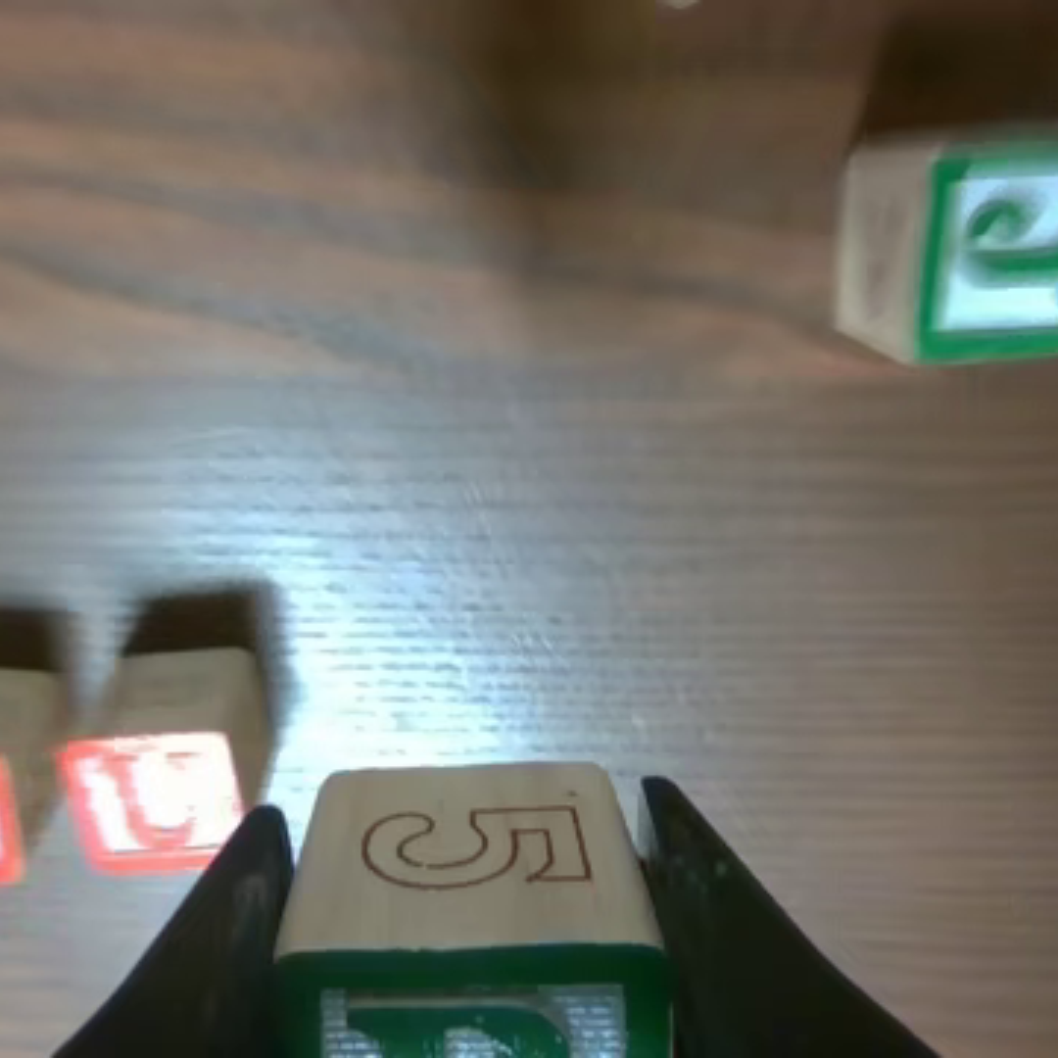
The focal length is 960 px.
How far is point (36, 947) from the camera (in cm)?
23.0
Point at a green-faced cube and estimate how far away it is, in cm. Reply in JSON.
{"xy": [994, 221], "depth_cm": 13.6}
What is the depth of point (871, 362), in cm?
17.4
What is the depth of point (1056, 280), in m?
0.138
